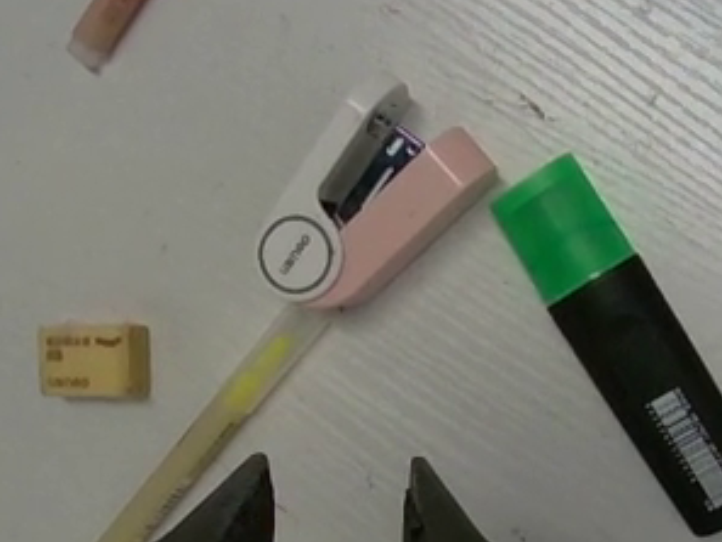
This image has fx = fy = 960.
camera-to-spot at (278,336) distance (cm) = 28
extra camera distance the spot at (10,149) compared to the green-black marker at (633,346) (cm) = 8
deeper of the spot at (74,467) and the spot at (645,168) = spot at (74,467)
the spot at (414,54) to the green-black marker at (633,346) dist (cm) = 10
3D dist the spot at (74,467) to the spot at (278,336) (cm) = 9
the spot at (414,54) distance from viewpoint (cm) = 28
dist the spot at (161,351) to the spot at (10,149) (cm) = 8
